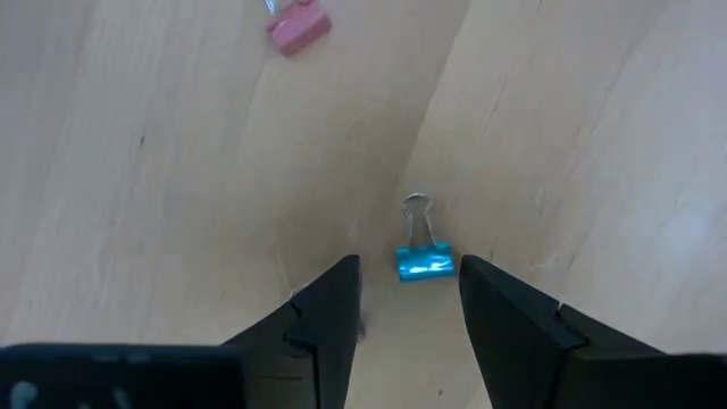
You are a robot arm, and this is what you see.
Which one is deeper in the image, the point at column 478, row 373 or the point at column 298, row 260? the point at column 298, row 260
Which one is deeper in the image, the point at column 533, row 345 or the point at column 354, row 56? the point at column 354, row 56
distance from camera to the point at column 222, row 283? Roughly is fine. around 106 mm
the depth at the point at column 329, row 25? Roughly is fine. around 96 mm
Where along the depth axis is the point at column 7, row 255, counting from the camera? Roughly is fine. around 102 mm
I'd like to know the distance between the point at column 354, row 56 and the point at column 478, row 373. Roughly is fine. around 84 mm
